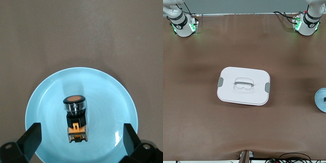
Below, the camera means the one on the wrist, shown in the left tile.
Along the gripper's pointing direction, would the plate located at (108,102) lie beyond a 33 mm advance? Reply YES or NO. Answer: YES
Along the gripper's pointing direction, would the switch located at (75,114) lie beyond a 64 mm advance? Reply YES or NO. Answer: NO
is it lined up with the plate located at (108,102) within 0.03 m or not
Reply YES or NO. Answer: NO
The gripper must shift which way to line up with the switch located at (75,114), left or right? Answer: left
